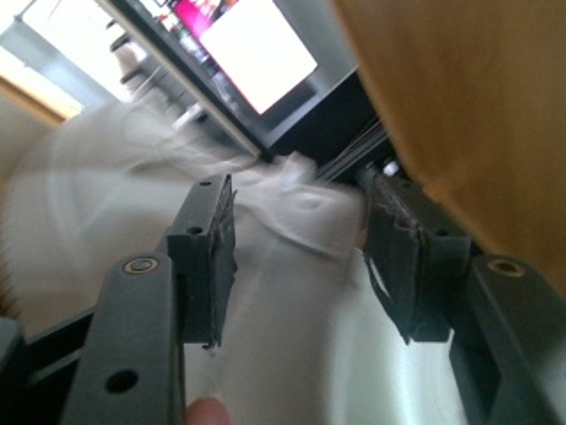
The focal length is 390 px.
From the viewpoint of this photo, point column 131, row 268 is 7.4 cm away.
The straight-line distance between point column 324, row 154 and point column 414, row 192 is 196.1 cm.
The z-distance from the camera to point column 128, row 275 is 7.2 cm.
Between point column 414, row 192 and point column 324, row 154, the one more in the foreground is point column 414, row 192.
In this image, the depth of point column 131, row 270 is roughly 7.4 cm.
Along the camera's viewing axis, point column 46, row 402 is 6.1 cm out.
